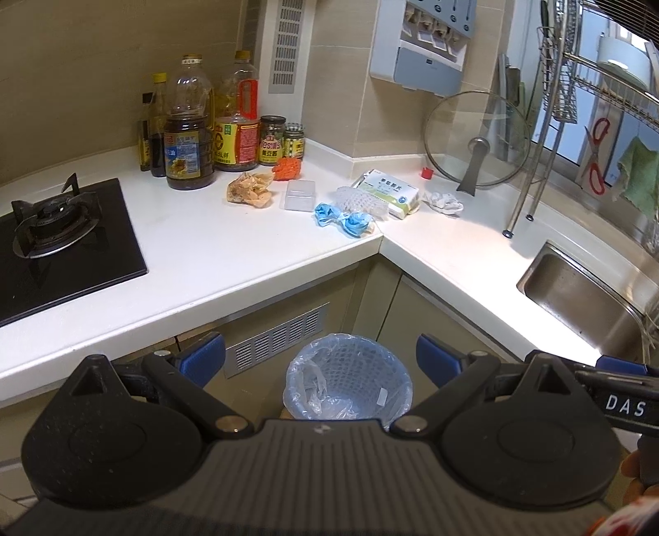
[request] What's the camera depth reading for pixel 541,213?
[reply] about 29.9 in
[request] What's the camera depth reading for pixel 491,248?
[reply] about 22.6 in
[request] What's the camera depth reading for pixel 315,261?
[reply] about 17.9 in
[request] What's the camera depth reading for pixel 314,57?
[reply] about 27.3 in
[request] What's the camera depth reading for pixel 353,136?
[reply] about 27.0 in
[request] What's the camera depth reading for pixel 236,26?
[reply] about 25.4 in
[request] what depth is pixel 528,83 at
[reply] about 29.5 in
